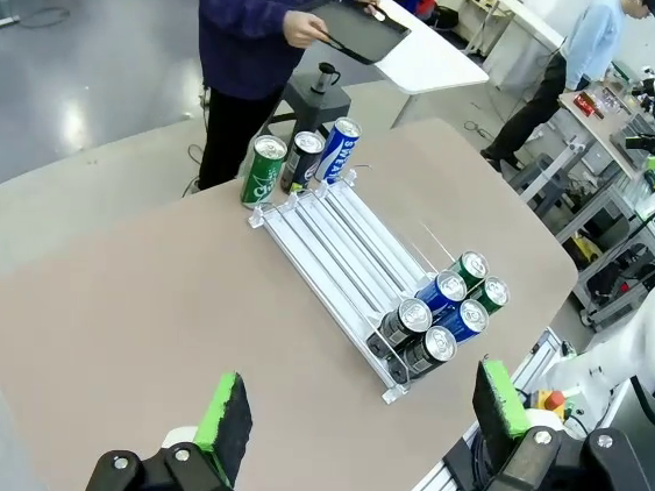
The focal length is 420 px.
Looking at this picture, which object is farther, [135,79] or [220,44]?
[135,79]

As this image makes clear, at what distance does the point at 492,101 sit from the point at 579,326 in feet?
7.003

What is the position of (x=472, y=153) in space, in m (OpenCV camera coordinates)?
(0.398, -0.256, 1.096)

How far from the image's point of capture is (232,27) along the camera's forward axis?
31.93 inches

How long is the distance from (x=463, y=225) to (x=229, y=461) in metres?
0.868

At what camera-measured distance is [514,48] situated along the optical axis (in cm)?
325.6

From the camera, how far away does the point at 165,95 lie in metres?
2.126

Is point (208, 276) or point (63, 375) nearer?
point (63, 375)

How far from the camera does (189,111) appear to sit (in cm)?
212.3

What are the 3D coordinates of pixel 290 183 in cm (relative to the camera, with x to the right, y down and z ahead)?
(-6.7, -11.3, 75.6)

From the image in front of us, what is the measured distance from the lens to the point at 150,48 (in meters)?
2.336

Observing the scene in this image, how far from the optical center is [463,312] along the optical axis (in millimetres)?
576

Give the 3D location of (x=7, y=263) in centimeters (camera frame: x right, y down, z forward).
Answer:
(-125.0, 6.0, 131.4)

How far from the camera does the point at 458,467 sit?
733mm

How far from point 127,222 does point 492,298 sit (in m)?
0.585

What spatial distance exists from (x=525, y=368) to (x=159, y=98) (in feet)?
7.021

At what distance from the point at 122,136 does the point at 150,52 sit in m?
0.808

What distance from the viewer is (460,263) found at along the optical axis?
64.0 centimetres

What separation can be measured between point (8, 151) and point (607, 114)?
315.1 centimetres

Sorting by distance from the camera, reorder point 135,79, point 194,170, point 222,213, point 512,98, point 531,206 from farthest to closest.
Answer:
point 512,98, point 531,206, point 135,79, point 194,170, point 222,213

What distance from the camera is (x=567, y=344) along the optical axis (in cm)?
100.1

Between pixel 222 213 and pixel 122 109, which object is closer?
pixel 222 213

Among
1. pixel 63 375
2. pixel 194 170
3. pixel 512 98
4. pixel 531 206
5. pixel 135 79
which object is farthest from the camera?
pixel 512 98
